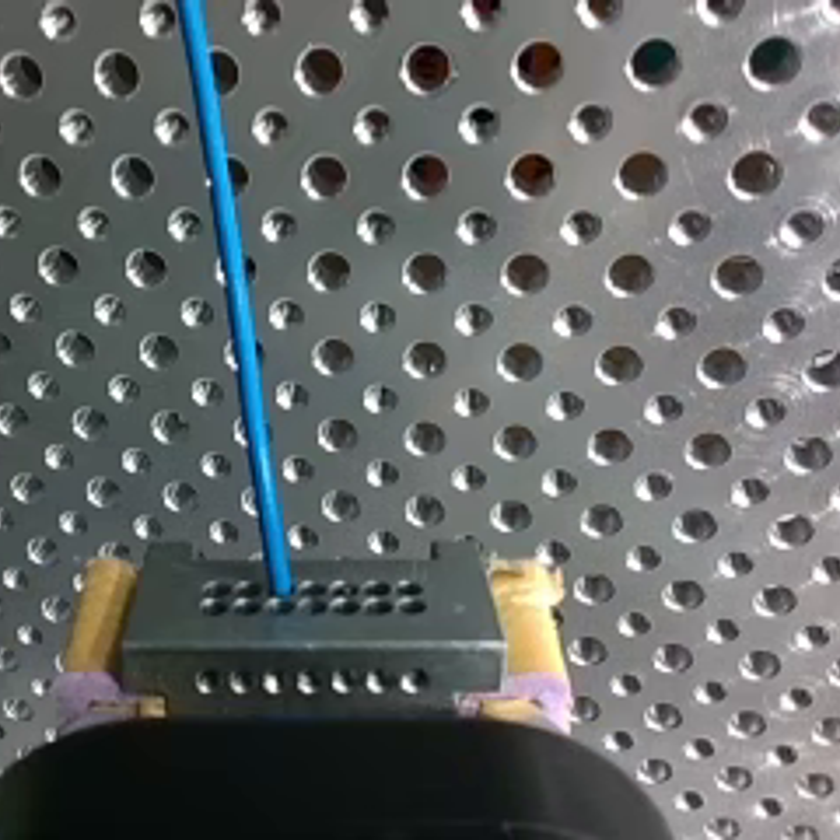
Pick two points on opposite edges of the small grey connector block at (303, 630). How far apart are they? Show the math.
True size: about 3.9 cm
Edges: (127, 630), (498, 630)
Size in pixels = 498 - 127 = 371 px
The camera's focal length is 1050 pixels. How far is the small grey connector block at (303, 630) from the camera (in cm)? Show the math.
Distance from the camera = focal length * true size / size in pixels = 1050 * 3.9 / 371 = 11.0 cm
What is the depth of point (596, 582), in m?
0.255
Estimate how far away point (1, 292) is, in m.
0.237
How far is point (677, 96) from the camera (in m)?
0.190
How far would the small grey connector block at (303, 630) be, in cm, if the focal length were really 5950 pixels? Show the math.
Distance from the camera = focal length * true size / size in pixels = 5950 * 3.9 / 371 = 62.5 cm
